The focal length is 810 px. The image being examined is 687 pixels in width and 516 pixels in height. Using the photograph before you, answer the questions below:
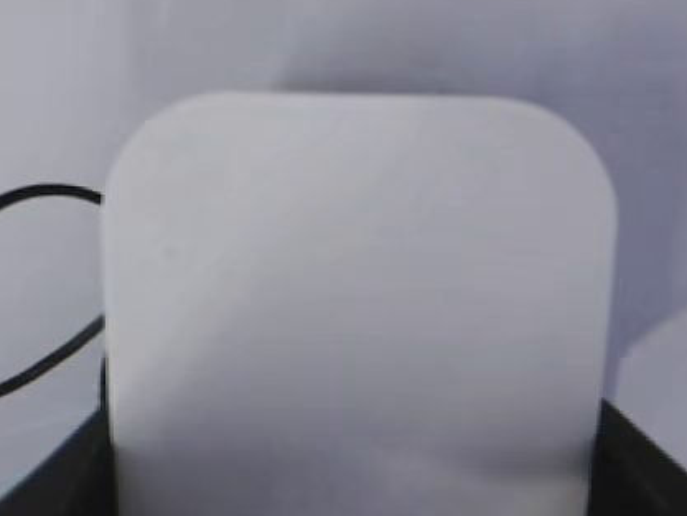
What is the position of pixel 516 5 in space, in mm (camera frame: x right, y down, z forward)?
(30, -43, 139)

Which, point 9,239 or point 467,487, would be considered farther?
point 9,239

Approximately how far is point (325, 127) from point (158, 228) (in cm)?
2.2

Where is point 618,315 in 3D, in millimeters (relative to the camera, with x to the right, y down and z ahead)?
(53, 11, 154)

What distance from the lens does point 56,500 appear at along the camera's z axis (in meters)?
0.087

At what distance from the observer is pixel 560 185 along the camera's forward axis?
0.093m

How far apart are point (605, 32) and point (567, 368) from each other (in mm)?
70

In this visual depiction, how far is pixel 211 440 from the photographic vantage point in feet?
0.322

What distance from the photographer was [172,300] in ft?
0.309

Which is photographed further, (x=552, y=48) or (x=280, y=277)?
(x=552, y=48)

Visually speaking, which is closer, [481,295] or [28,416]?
[481,295]

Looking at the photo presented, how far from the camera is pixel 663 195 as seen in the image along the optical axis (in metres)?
0.148

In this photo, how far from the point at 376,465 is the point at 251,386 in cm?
1.8

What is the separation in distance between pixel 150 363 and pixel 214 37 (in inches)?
2.61

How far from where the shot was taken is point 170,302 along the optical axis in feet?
0.310

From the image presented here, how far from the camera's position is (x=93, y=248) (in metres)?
0.148

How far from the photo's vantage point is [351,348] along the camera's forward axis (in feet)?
0.315

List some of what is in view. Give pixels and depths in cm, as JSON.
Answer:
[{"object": "eraser", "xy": [356, 287], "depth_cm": 9.4}]
